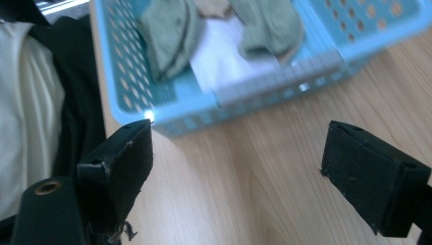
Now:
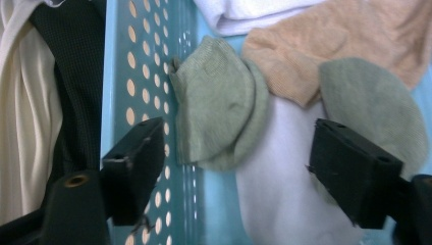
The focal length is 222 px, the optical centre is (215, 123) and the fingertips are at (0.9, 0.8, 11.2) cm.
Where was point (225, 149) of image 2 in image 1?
[179, 49]
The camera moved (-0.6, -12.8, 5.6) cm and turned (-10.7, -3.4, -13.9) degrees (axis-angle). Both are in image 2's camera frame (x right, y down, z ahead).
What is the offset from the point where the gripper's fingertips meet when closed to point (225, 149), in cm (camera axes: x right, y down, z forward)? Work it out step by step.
In image 1: (179, 49)
Lens distortion: small
Corrected for the turn = (179, 49) rotated by (10.7, 3.4, 13.9) degrees = (215, -5)
Parallax in y = -5 - 149 = -154 px
Pixels from centre = -5 - 123 = -128 px
Depth = (focal length * move down - pixels from centre * move ahead) / parallax = (222 * (-12.8) - (-128) * 5.6) / (-154) = (-2841.6 - (-716.8)) / (-154) = -2124.8 / (-154) = 13.8 cm
Right of the camera = (x - centre x) * depth / focal length = (225 - 215) * 13.8 / 222 = 0.6 cm
Down from the camera = (y - centre y) * depth / focal length = (149 - 123) * 13.8 / 222 = 1.6 cm
From the fingertips = (right, down, depth) - fingertips = (0.6, 1.6, 13.8) - (0.9, 0.8, 11.2) = (-0.3, 0.8, 2.6) cm
If I closed now, would that point be between the fingertips? no
